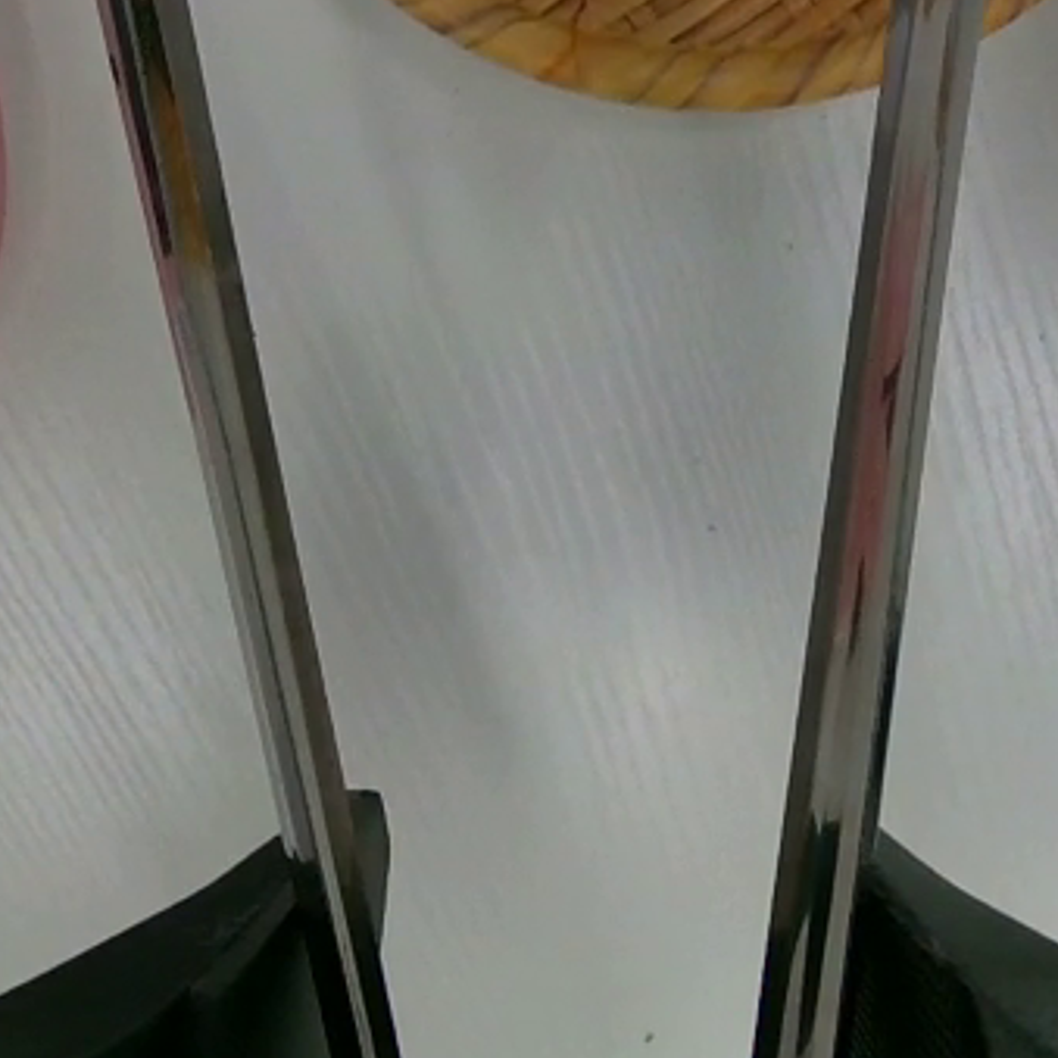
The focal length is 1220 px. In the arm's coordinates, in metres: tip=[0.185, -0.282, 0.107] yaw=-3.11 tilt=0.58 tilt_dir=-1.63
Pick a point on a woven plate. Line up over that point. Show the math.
Woven plate: pixel (653, 7)
Where the gripper would land: (560, 622)
Gap right in the picture: about 0.015 m
Gap up in the picture: about 0.106 m
Picture right, in the arm's axes = (cos(yaw), sin(yaw)) = (cos(-3.11), sin(-3.11)) = (-1.000, -0.032)
Picture up, in the arm's axes = (-sin(yaw), cos(yaw)) = (0.032, -1.000)
Move = gap right * picture right + gap up * picture up = 0.015 * (-1.000, -0.032) + 0.106 * (0.032, -1.000) = (-0.012, -0.106) m
Target = tip + move = (0.185, -0.282) + (-0.012, -0.106) = (0.173, -0.388) m
Distance to move = sqrt((-0.012)^2 + (-0.106)^2) = 0.107 m
Lined up before the move (within 0.02 m)? 0.107 >= 0.02, so no
